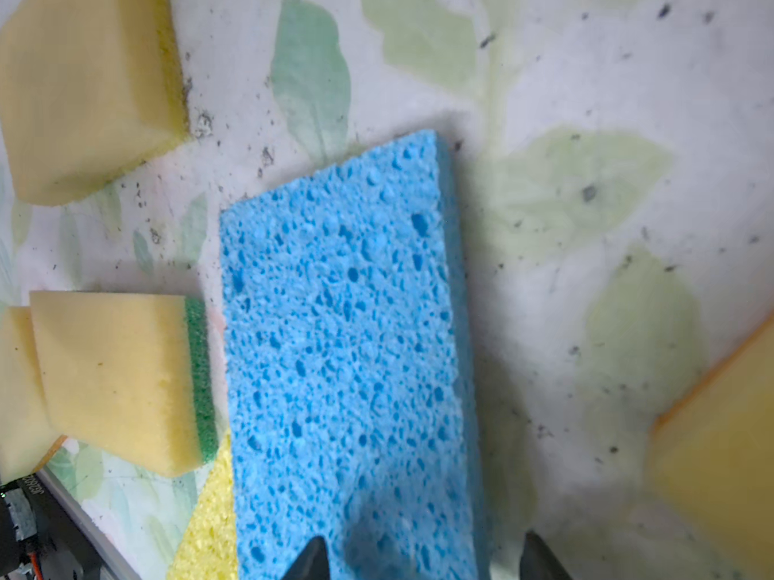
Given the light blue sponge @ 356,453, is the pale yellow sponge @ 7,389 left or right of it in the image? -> Left
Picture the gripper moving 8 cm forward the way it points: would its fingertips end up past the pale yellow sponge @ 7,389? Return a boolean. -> False
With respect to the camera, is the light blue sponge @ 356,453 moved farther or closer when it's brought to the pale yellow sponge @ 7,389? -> Farther
